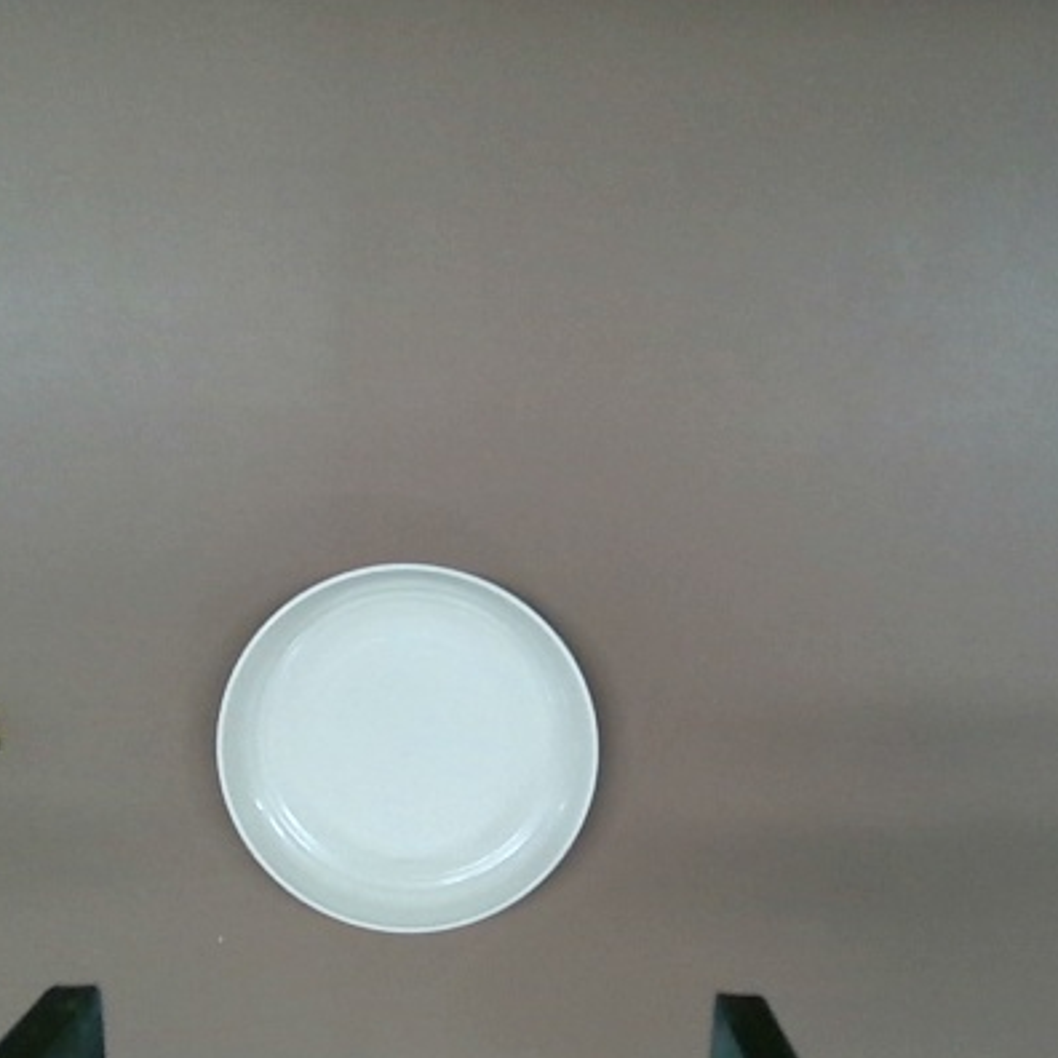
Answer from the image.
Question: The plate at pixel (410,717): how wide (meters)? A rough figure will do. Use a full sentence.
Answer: From the image, the width of the plate at pixel (410,717) is estimated at 0.20 meters.

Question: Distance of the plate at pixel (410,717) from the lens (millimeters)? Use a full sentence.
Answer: The plate at pixel (410,717) lies at roughly 553 millimeters from the camera.

